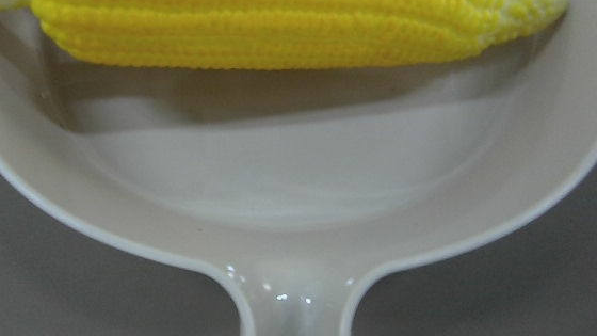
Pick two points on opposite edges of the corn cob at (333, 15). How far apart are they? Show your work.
True size ≈ 17.5 cm
Endpoints: (35, 15), (560, 15)
Size in the image = 560 - 35 = 525 px
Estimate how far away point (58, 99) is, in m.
0.188
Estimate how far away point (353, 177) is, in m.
0.194
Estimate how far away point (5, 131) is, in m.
0.150
